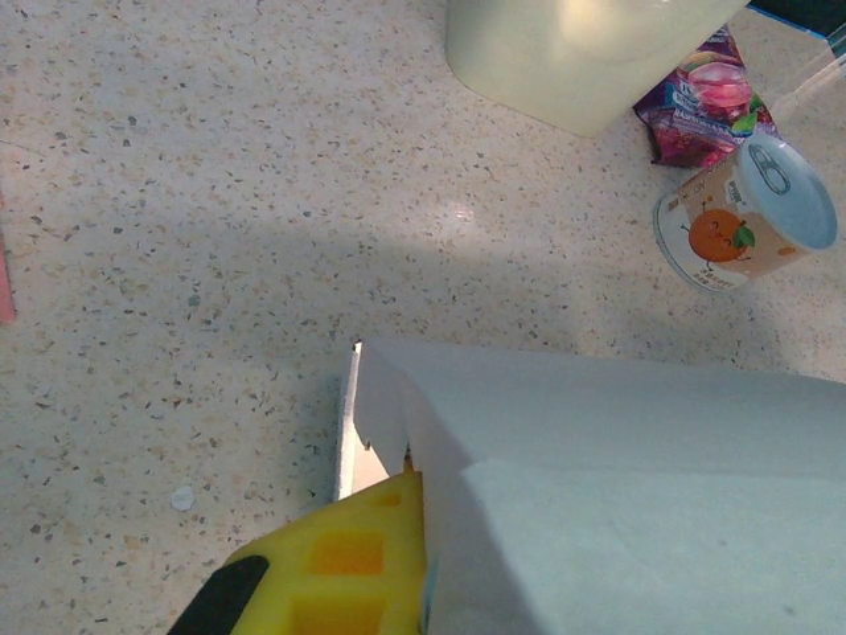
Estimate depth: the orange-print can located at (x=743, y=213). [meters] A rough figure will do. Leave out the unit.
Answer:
0.27
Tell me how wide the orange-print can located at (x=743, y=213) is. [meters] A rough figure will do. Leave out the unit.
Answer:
0.07
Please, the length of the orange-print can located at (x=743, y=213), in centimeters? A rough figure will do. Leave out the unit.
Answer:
10
